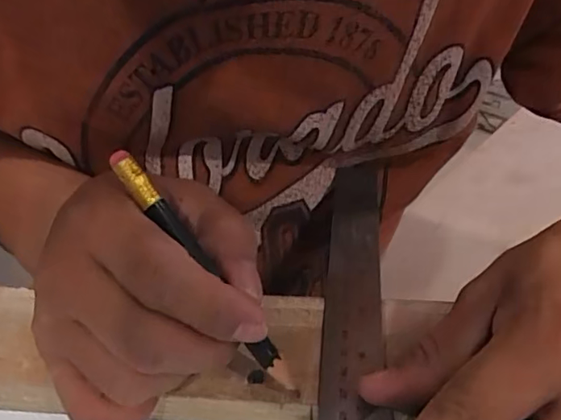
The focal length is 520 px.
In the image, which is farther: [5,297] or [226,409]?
[5,297]

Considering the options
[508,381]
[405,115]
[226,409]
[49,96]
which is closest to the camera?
[508,381]

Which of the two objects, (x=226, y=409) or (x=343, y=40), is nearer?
(x=226, y=409)

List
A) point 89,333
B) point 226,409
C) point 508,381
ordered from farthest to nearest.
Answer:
point 226,409 > point 89,333 > point 508,381

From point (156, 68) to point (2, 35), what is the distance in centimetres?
6.6

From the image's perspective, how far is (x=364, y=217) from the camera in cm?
29.7

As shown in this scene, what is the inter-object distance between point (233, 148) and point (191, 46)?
0.261 ft

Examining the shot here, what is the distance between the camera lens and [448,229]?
0.665 m

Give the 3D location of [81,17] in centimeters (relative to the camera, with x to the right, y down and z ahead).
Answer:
(-8.6, -8.3, 22.5)

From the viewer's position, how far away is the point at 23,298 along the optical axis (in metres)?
0.267

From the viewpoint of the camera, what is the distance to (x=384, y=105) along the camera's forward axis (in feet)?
0.932

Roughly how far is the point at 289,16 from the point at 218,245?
0.369 ft

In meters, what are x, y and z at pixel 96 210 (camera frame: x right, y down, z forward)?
(-0.066, 0.000, 0.188)

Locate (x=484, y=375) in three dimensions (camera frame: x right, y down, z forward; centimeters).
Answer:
(6.4, 5.2, 16.3)

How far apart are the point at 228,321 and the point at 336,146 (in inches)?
6.03

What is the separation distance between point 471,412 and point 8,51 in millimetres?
233

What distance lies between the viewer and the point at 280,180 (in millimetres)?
325

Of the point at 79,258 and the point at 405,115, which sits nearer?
the point at 79,258

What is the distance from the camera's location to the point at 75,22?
8.87 inches

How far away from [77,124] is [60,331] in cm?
10.9

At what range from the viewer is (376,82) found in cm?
27.2

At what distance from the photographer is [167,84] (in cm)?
24.9

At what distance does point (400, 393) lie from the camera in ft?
0.638
